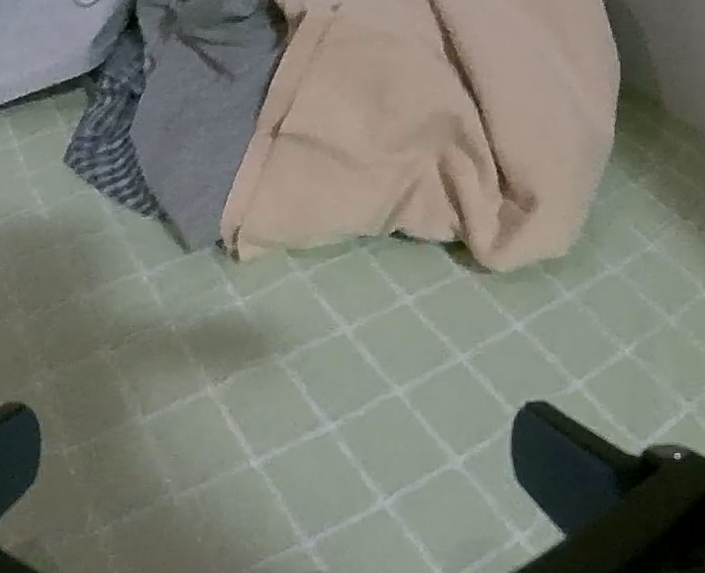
The spot at pixel (x=0, y=199) or the spot at pixel (x=57, y=354), farther from camera? the spot at pixel (x=0, y=199)
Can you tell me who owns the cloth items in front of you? I can't tell who owns them from a photo.
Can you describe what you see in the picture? Some crumpled fabric in beige, grey and a striped pattern lies on a pale green tiled floor, with the dark tips of my gripper at the bottom edge.
The point at (x=365, y=352) — depth, in cm? about 36 centimeters
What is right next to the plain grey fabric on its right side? A beige piece of fabric is next to it on the right.
Give me the direct distance from the point at (x=365, y=352) to the beige garment at (x=434, y=54). In cm, please. about 16 centimeters
Give me the range from the camera to the beige garment at (x=434, y=54). In cm, please. about 38 centimeters
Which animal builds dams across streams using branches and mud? The beaver
